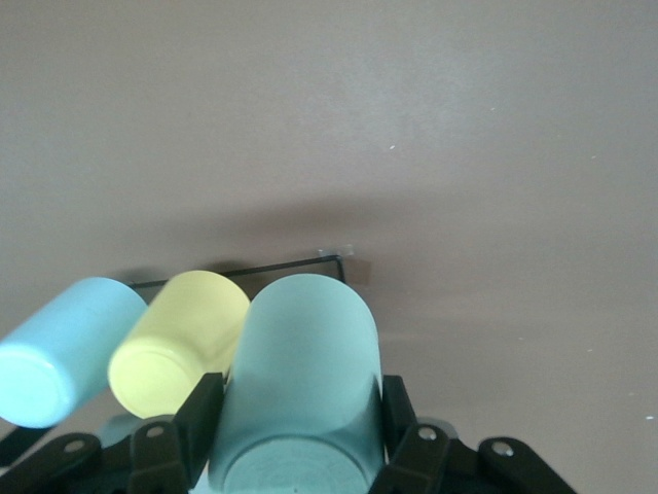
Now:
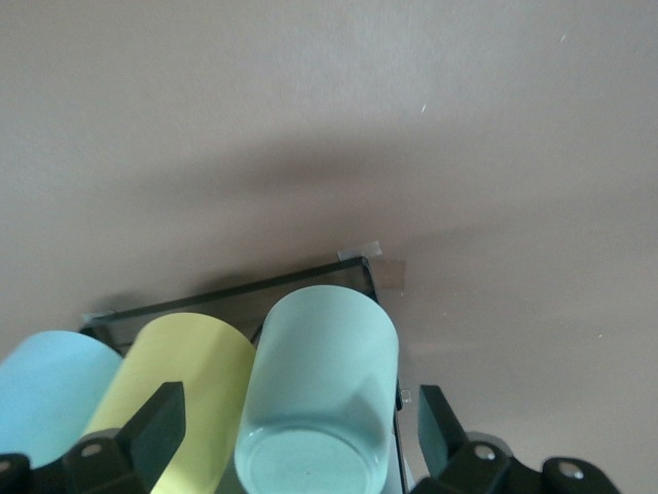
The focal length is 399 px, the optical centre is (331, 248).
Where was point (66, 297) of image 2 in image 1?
[97, 267]
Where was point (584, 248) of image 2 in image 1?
[508, 265]
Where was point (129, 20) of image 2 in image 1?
[185, 63]
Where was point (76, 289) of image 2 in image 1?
[107, 260]
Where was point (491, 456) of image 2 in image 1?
on the gripper
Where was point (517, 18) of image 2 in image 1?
[461, 91]
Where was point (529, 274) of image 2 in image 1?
[467, 282]
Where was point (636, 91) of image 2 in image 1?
[544, 151]
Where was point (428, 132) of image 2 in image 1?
[394, 164]
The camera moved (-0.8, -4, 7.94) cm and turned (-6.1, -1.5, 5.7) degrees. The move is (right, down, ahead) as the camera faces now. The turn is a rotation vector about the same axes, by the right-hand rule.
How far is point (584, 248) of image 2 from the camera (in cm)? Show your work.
Match in image 1: (508, 265)
Lens distortion: small
Without the rotation = (508, 265) rotated by (6.1, 1.5, -5.7) degrees = (520, 204)
Disparity in x = 520 − 584 = -64 px
Pixels from centre = 520 − 331 = 189 px
Depth = (focal length × move right − pixels from centre × move ahead) / disparity = (399 × (-0.8) − 189 × 7.94) / (-64) = (-319.2 − 1500.66) / (-64) = -1819.86 / (-64) = 28.4 cm
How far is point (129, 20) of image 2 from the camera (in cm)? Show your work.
Match in image 1: (185, 63)
Lens distortion: small
Without the rotation = (185, 63) rotated by (6.1, 1.5, -5.7) degrees = (168, 27)
Disparity in x = 168 − 129 = 39 px
Pixels from centre = 168 − 331 = -163 px
Depth = (focal length × move right − pixels from centre × move ahead) / disparity = (399 × (-0.8) − (-163) × 7.94) / 39 = (-319.2 − (-1294.22)) / 39 = 975.02 / 39 = 25.0 cm
